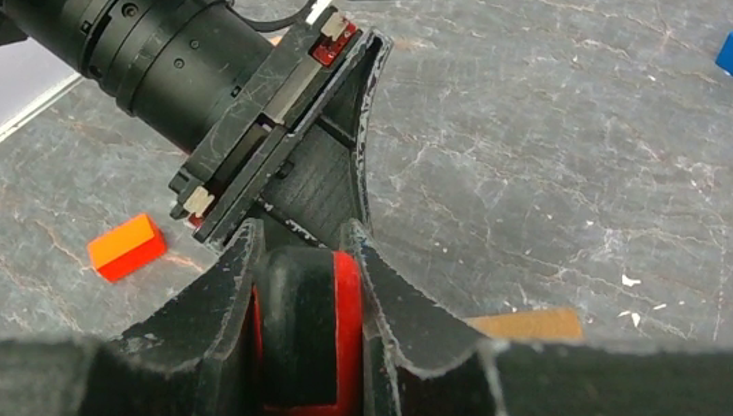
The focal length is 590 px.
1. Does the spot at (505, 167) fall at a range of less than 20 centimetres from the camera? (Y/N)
N.
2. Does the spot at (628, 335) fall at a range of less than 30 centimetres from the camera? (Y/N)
N.
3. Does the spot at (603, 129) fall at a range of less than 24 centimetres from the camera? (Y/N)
N.
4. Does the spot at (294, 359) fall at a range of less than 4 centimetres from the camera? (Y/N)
N.
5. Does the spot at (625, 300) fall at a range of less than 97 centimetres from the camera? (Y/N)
Y.
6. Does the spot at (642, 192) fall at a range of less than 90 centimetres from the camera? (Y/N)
Y.
